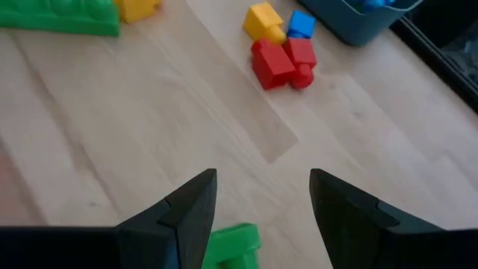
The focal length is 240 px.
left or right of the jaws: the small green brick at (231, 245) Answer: Left!
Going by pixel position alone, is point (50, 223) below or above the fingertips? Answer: Below.
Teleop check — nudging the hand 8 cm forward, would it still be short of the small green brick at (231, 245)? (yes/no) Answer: No.
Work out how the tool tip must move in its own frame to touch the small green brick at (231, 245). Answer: Left 1.7 cm, down 8.8 cm, forward 4.8 cm.
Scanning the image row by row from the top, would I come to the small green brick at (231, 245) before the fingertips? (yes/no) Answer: No.
